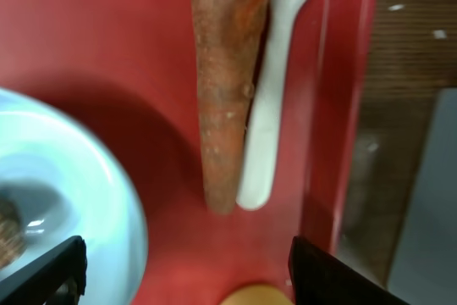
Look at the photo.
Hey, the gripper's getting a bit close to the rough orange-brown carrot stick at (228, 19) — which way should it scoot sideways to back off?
left

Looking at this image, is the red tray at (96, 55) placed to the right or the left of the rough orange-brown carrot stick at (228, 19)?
left

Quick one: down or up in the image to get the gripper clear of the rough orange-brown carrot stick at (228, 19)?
down

